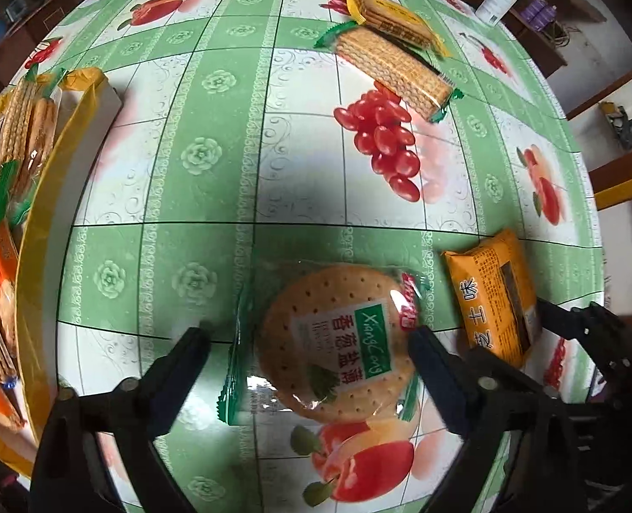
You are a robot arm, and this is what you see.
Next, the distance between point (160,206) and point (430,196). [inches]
5.8 inches

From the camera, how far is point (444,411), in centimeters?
7.0 centimeters

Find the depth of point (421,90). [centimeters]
13.0 centimeters

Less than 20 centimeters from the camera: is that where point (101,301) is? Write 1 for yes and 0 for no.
1

